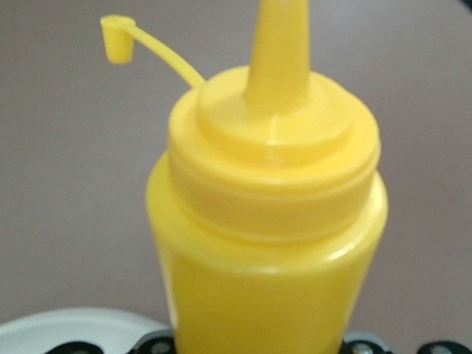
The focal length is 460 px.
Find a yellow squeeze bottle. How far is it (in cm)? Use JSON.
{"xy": [265, 200], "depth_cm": 7.0}
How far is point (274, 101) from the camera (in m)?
0.07
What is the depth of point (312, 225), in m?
0.07
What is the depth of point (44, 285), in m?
0.28
